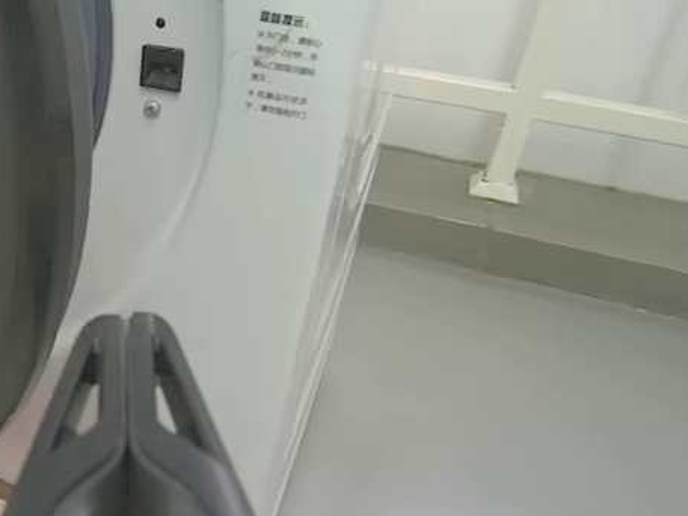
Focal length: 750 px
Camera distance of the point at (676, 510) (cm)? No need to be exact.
86
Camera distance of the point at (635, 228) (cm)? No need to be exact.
128
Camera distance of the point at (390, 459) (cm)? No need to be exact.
82
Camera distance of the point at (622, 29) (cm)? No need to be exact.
118
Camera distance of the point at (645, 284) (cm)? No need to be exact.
123
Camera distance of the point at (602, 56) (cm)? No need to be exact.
120
